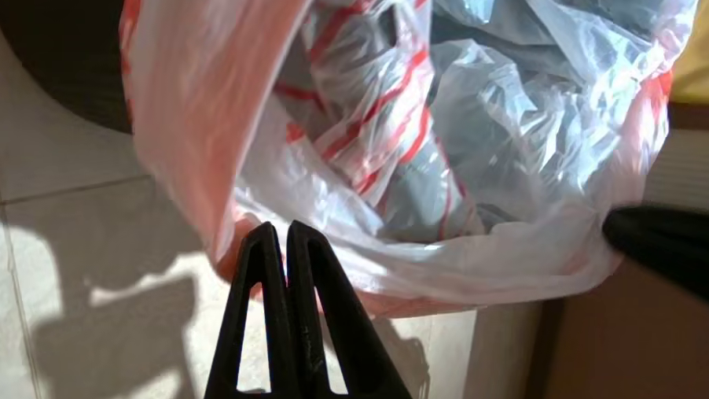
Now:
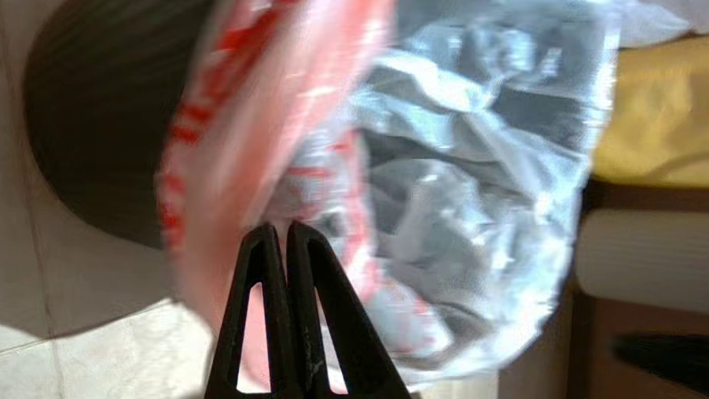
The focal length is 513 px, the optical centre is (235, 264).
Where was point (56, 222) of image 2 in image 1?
[3, 62]
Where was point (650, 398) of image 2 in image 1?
[621, 324]
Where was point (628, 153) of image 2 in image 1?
hidden
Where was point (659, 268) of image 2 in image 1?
[661, 188]
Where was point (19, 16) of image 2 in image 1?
out of view
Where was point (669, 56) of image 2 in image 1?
out of view
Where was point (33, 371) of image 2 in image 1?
out of view
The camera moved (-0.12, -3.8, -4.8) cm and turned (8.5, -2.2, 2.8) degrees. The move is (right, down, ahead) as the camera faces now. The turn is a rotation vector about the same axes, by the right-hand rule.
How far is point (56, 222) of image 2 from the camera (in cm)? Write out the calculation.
In image 1: (3, 62)
Lens distortion: small
With the camera's turn undone = (3, 62) rotated by (-8.5, 2.2, -2.8) degrees = (29, 158)
Disparity in y = 158 - 222 = -64 px
Pixels from centre = 158 - 264 = -106 px
Depth = (focal length * move down - pixels from centre * move ahead) / disparity = (513 * (-3.8) - (-106) * (-4.8)) / (-64) = (-1949.4 - 508.8) / (-64) = -2458.2 / (-64) = 38.4 cm
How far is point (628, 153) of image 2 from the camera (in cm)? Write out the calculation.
In image 1: hidden, so can't triangulate
Depth: about 74.1 cm
